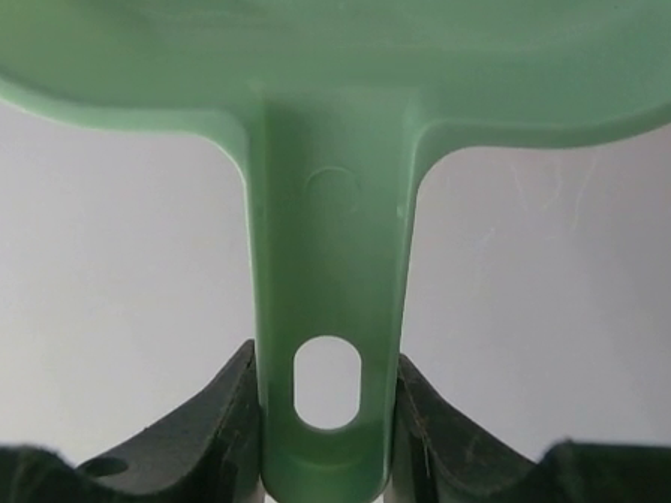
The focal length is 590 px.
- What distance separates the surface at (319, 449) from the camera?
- 4.4 inches
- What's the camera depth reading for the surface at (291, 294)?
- 4.0 inches
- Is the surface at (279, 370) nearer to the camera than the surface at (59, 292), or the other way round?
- the surface at (279, 370)
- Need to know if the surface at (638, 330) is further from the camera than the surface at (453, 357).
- yes
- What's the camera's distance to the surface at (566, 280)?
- 14.1 inches
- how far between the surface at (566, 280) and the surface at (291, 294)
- 11.7 inches
